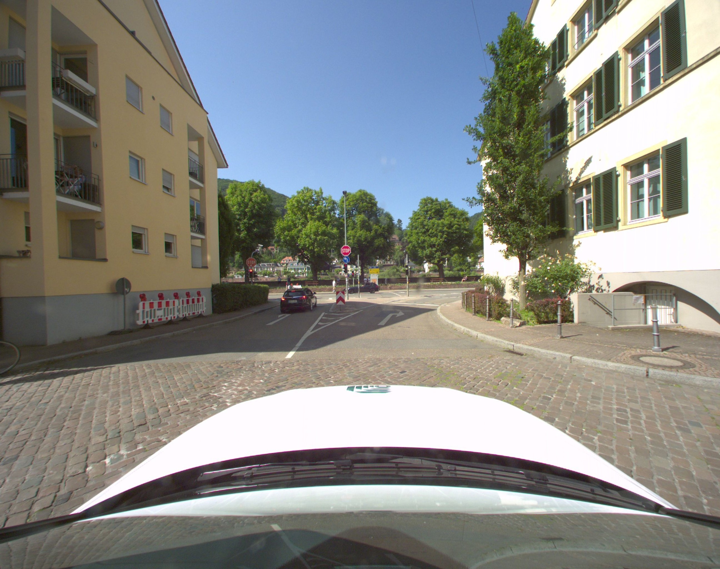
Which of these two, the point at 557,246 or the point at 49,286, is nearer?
the point at 49,286

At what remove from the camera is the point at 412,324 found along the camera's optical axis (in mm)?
10426

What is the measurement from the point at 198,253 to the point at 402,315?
12.9m

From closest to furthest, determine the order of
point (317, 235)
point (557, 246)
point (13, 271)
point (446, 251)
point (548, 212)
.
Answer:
point (13, 271), point (557, 246), point (548, 212), point (317, 235), point (446, 251)

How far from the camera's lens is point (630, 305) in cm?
829

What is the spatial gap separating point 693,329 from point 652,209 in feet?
11.6

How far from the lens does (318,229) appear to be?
3963cm

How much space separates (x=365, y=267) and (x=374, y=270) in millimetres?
6738

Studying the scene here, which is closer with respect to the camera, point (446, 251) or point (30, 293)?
point (30, 293)

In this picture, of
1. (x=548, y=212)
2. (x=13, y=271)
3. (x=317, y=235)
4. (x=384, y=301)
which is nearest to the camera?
(x=13, y=271)

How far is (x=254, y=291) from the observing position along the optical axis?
20.3 m

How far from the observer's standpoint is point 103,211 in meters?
9.10

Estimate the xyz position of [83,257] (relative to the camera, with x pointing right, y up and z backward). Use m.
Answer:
(-9.58, 0.86, -9.18)

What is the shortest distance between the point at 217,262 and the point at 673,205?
21299 mm

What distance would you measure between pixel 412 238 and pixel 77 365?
1755 inches

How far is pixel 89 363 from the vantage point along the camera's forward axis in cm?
598

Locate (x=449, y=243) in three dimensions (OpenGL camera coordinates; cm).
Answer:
(1573, 717, -5017)

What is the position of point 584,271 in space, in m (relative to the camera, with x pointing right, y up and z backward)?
(7.06, 0.36, -8.69)

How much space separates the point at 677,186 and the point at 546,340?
5.29 metres

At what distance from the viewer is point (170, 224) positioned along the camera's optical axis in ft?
40.0

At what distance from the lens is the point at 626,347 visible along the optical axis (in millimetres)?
5478

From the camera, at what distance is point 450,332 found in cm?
844

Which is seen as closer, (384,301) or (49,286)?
(49,286)
